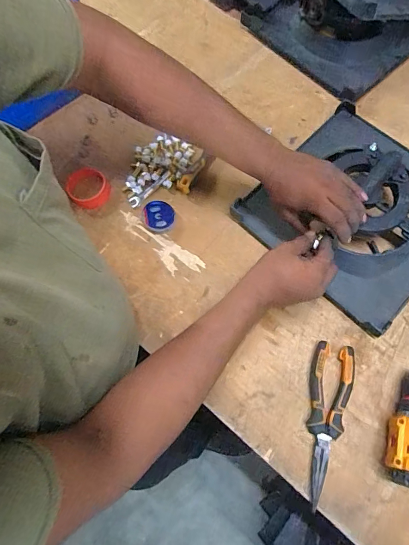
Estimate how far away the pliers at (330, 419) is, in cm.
49.0
